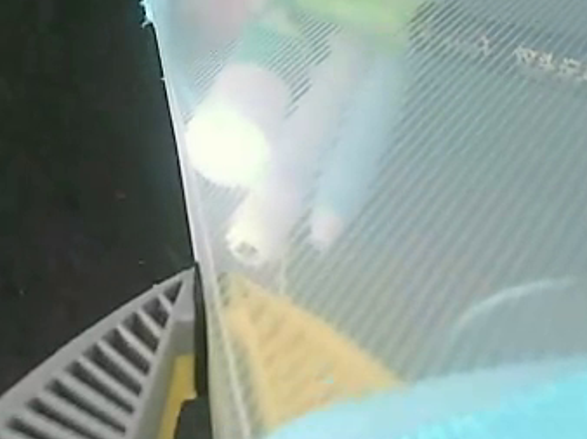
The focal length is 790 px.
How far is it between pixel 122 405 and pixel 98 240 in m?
0.22

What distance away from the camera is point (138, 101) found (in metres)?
0.29

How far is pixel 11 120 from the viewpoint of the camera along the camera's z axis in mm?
304

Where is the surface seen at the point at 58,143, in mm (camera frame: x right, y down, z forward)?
(-90, -29, 301)

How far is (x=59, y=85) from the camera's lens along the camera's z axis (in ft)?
0.98

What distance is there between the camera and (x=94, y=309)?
0.31 metres

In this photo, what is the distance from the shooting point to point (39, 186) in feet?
1.00

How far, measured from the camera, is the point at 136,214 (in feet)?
0.98

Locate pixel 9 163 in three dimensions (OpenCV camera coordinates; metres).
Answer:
(-0.110, -0.022, 0.305)

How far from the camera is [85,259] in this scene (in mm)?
305

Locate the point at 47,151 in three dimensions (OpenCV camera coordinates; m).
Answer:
(-0.094, -0.026, 0.302)

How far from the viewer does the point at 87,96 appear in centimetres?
29.7

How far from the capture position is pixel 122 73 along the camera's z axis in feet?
0.96
